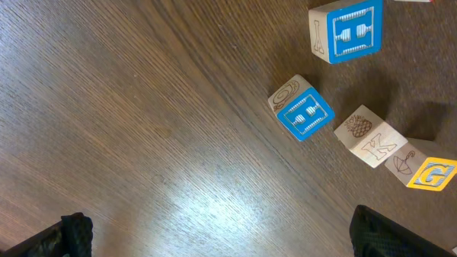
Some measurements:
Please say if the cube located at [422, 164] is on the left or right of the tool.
Right
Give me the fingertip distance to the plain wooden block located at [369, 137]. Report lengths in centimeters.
Approx. 14 cm
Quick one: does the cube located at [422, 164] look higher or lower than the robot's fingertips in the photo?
Higher
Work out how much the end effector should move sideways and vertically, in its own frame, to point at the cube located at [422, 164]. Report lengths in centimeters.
Right 16 cm / down 3 cm
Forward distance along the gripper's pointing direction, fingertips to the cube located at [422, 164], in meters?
Approx. 0.09 m
